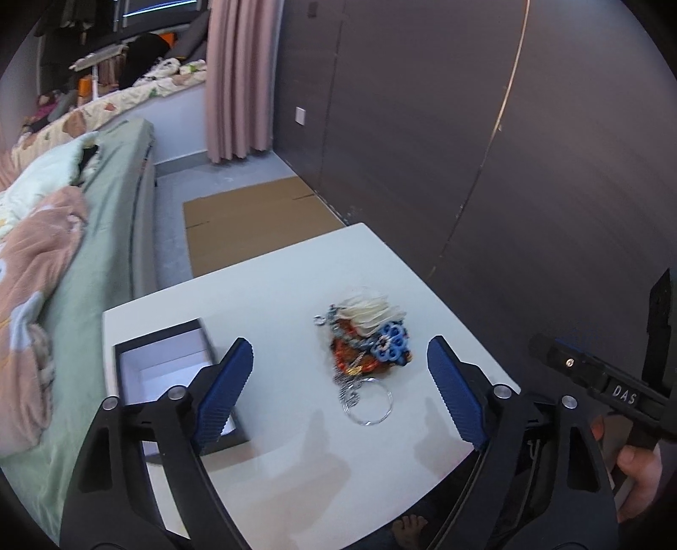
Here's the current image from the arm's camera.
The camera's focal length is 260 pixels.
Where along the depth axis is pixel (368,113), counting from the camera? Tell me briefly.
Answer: I'd say 81.1 centimetres.
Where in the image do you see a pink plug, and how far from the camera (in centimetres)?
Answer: I can't find the pink plug in this picture.
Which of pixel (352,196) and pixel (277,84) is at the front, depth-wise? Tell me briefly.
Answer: I'd say pixel (352,196).
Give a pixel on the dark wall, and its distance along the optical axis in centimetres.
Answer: (487,127), 48.4 centimetres
